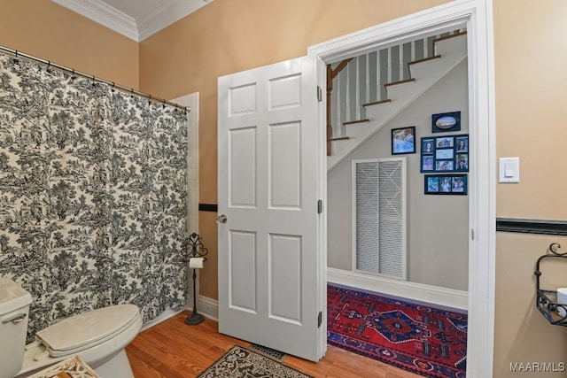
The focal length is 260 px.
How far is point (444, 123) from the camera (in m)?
2.436
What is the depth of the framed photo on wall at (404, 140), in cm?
265.6
